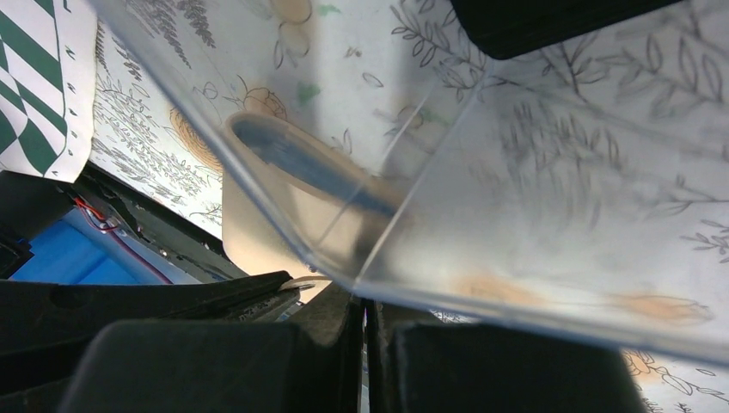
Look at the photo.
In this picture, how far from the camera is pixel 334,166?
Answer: 13.1 centimeters
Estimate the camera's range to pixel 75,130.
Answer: 25.2 centimeters
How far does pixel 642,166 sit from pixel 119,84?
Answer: 20.8 centimeters
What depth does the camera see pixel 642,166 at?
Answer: 7.9 centimeters
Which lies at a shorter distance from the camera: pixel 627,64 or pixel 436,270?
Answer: Pixel 627,64
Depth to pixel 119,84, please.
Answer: 17.5 centimeters
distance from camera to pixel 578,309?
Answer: 12.4 centimeters
